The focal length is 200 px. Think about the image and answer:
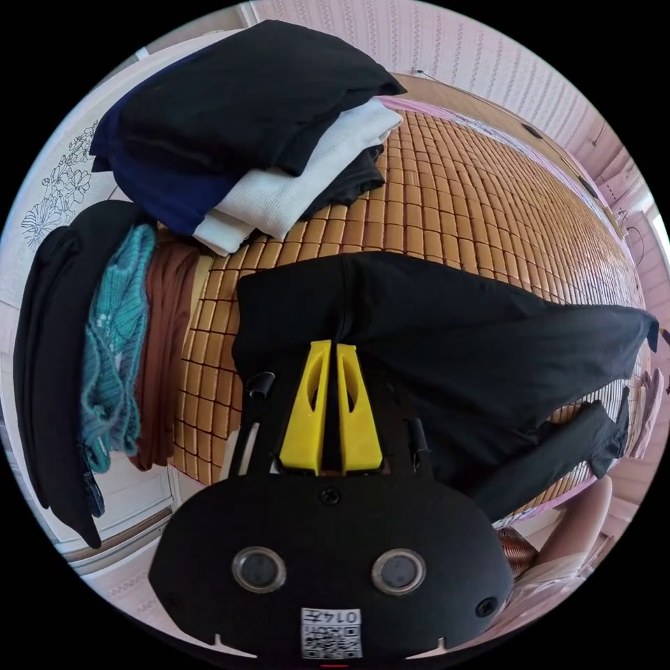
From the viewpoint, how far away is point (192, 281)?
0.717 feet

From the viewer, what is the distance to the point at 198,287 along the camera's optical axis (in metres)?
0.23

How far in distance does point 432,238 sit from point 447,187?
0.452ft

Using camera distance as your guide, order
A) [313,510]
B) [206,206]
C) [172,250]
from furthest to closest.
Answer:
1. [172,250]
2. [206,206]
3. [313,510]

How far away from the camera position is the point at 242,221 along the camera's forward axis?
0.18 m

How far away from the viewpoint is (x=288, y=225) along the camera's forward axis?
167 mm

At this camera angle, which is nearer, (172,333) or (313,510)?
(313,510)

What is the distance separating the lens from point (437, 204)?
0.785 feet

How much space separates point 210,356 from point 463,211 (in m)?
0.43

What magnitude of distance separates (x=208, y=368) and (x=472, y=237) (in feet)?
1.37

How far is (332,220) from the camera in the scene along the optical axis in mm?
246

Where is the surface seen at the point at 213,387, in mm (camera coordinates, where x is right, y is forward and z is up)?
(-162, 224, -60)

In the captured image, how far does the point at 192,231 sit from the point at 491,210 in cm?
43.6

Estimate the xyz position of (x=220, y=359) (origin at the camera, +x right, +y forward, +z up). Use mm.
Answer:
(-153, 229, -22)

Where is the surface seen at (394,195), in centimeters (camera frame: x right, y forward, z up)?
(8.7, 24.5, 22.3)

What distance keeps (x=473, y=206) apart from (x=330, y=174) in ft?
0.83

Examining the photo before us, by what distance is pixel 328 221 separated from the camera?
0.25 meters

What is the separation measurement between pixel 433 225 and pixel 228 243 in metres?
0.27

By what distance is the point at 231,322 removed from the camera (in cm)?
23.5

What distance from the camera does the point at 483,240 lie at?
22.5 centimetres

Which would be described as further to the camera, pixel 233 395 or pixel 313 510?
pixel 233 395

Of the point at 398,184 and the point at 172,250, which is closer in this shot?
the point at 172,250

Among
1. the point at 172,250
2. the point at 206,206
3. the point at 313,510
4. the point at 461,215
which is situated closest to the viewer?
the point at 313,510
